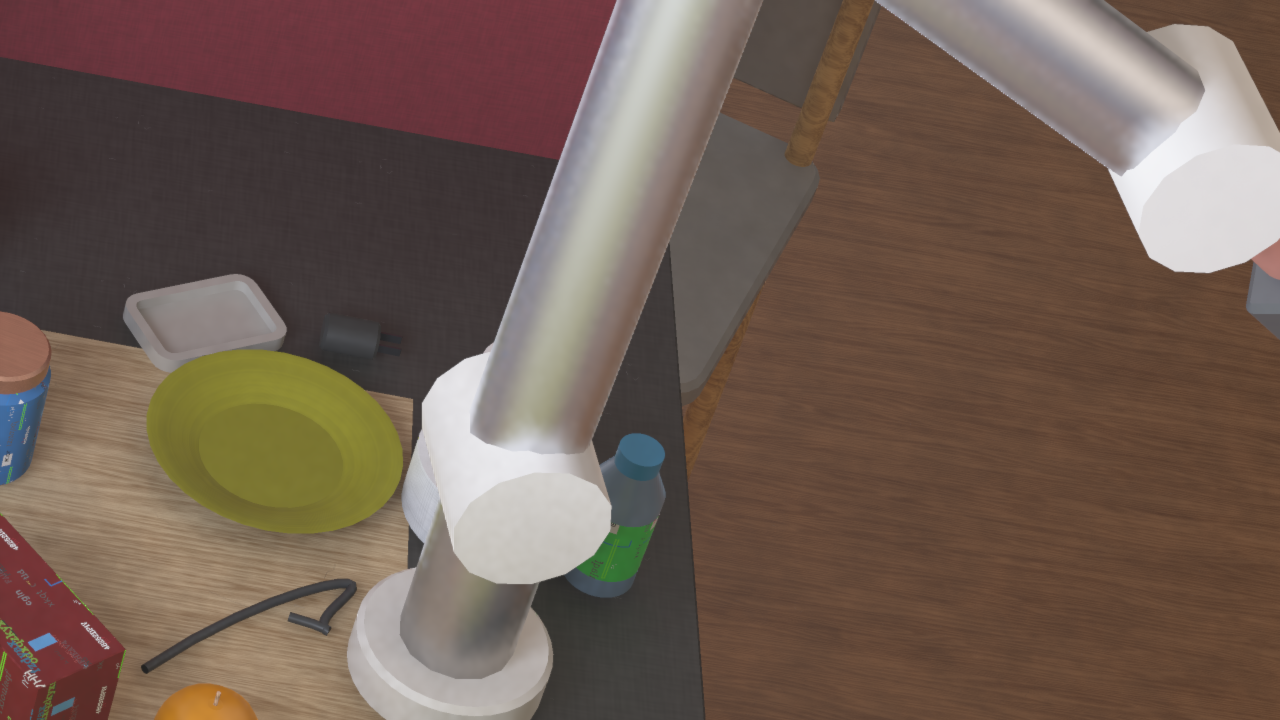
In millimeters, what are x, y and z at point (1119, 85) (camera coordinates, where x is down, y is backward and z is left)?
(-149, -2085, -261)

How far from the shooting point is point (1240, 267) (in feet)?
15.01

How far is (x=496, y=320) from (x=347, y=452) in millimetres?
195

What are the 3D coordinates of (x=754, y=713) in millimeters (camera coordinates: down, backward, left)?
(351, -3807, -114)

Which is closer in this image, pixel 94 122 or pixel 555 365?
pixel 555 365

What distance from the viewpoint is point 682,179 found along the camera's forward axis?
83.22 inches

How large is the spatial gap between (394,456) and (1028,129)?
2268 millimetres

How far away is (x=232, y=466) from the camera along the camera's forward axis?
248.8cm

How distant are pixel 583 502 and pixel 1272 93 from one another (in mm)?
2781

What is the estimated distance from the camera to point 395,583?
94.70 inches

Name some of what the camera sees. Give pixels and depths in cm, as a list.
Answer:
- plate [274,441]: 251.6 cm

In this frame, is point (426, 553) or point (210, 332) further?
point (210, 332)

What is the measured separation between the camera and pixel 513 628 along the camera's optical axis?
7.701ft

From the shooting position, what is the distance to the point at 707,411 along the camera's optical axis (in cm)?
392.5

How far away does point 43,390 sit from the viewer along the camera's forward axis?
7.824ft

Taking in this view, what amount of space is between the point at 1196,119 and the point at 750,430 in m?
2.03

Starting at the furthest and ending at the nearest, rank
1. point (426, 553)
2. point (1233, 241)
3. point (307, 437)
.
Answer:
point (307, 437), point (426, 553), point (1233, 241)

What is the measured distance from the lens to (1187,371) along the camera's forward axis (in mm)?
4400
